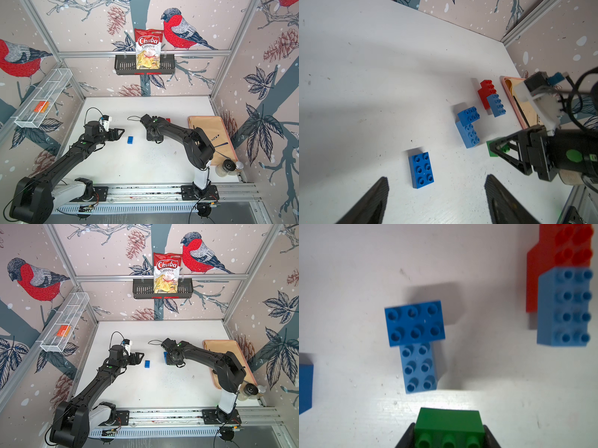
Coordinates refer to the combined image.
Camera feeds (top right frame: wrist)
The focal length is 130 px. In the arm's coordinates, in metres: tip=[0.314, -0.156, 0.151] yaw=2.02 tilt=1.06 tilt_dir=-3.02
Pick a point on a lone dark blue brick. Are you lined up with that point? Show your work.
Lone dark blue brick: pixel (421, 170)
Where the gripper would land if it went straight down: (392, 182)
Offset right in the image ~ 0.040 m
Offset up in the image ~ 0.017 m
Image right, in the arm's axes = (cos(yaw), sin(yaw)) = (cos(2.02), sin(2.02)) = (-0.434, 0.901)
Image up, in the arm's axes = (-sin(yaw), cos(yaw)) = (-0.901, -0.434)
Move = offset right * image right + offset up * image up = 0.040 * (-0.434, 0.901) + 0.017 * (-0.901, -0.434) = (-0.033, 0.029) m
Goal = tip + move = (0.314, -0.156) + (-0.033, 0.029) = (0.281, -0.127) m
Distance to move = sqrt((-0.033)**2 + 0.029**2) = 0.044 m
Lined up (within 0.02 m)? 0.044 >= 0.02, so no
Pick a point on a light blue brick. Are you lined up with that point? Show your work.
Light blue brick: pixel (469, 135)
Where the gripper would land if it went straight down: (392, 182)
Offset right in the image ~ 0.155 m
Offset up in the image ~ 0.089 m
Image right, in the arm's axes = (cos(yaw), sin(yaw)) = (cos(2.02), sin(2.02)) = (-0.434, 0.901)
Image up, in the arm's axes = (-sin(yaw), cos(yaw)) = (-0.901, -0.434)
Move = offset right * image right + offset up * image up = 0.155 * (-0.434, 0.901) + 0.089 * (-0.901, -0.434) = (-0.147, 0.101) m
Goal = tip + move = (0.314, -0.156) + (-0.147, 0.101) = (0.167, -0.055) m
Distance to move = sqrt((-0.147)**2 + 0.101**2) = 0.178 m
Lined up (within 0.02 m)? 0.178 >= 0.02, so no
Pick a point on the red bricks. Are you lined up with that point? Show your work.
Red bricks: pixel (486, 90)
Where the gripper would land if it went straight down: (392, 182)
Offset right in the image ~ 0.241 m
Offset up in the image ~ 0.232 m
Image right, in the arm's axes = (cos(yaw), sin(yaw)) = (cos(2.02), sin(2.02)) = (-0.434, 0.901)
Image up, in the arm's axes = (-sin(yaw), cos(yaw)) = (-0.901, -0.434)
Move = offset right * image right + offset up * image up = 0.241 * (-0.434, 0.901) + 0.232 * (-0.901, -0.434) = (-0.314, 0.116) m
Goal = tip + move = (0.314, -0.156) + (-0.314, 0.116) = (0.000, -0.040) m
Distance to move = sqrt((-0.314)**2 + 0.116**2) = 0.335 m
Lined up (within 0.02 m)? 0.335 >= 0.02, so no
